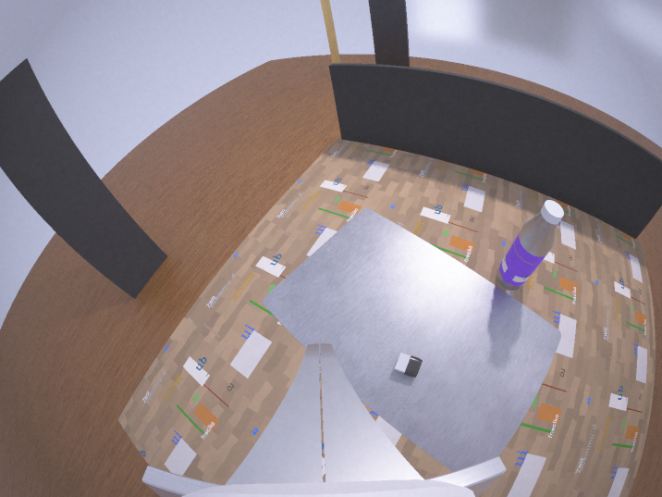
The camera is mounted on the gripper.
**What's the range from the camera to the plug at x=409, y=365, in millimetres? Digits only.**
307

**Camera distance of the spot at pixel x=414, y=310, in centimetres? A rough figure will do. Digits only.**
37

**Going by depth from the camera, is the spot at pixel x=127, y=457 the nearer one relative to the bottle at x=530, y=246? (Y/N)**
N

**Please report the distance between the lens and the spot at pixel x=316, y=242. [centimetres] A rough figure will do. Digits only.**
48

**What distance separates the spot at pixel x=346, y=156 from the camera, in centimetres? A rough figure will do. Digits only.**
63

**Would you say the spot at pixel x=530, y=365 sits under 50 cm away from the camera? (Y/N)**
Y

